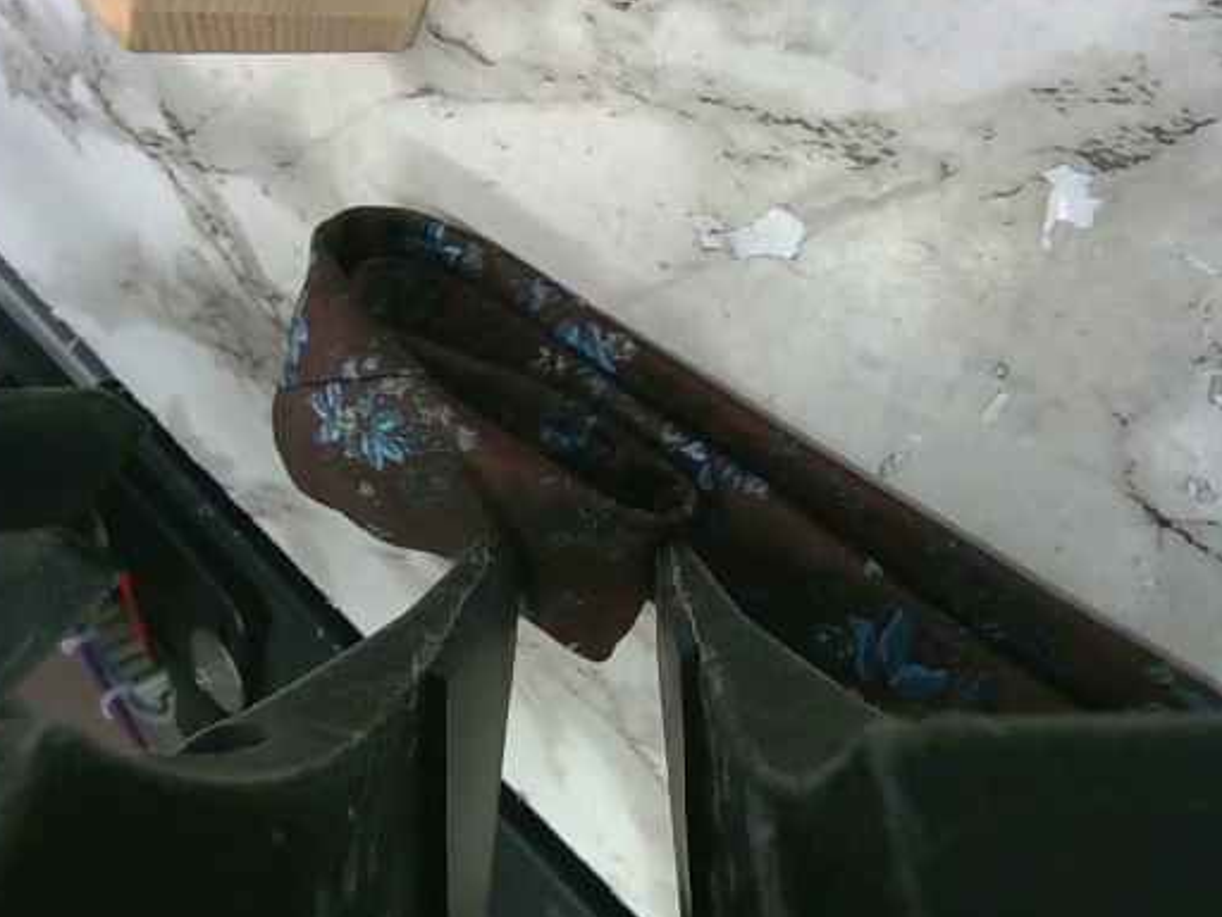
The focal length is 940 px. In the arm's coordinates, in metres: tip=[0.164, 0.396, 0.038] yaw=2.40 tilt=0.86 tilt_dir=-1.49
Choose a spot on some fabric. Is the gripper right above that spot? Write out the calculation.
Fabric: at (459, 402)
Going straight down, the gripper lands at: (586, 561)
Error right in the image ≈ -0.019 m
Error up in the image ≈ 0.026 m
Image right, in the arm's axes = (cos(yaw), sin(yaw)) = (cos(2.40), sin(2.40)) = (-0.737, 0.675)
Image up, in the arm's axes = (-sin(yaw), cos(yaw)) = (-0.675, -0.737)
Move = error right × image right + error up × image up = -0.019 × (-0.737, 0.675) + 0.026 × (-0.675, -0.737) = (-0.004, -0.032) m
Goal = tip + move = (0.164, 0.396) + (-0.004, -0.032) = (0.160, 0.364) m
Distance to move = √((-0.004)² + (-0.032)²) = 0.032 m
Lined up (within 0.02 m)? 0.032 ≥ 0.02, so no
